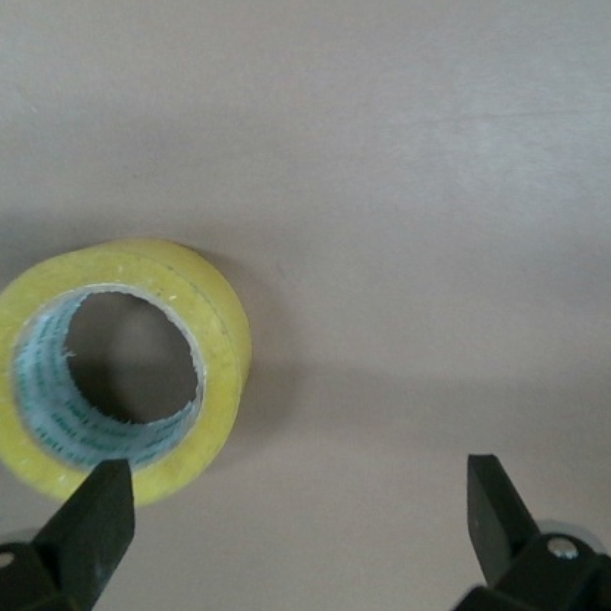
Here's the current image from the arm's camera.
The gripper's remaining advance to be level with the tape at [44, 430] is 76 mm.
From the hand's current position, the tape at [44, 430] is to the left.
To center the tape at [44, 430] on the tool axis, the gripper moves 113 mm left and 22 mm down.
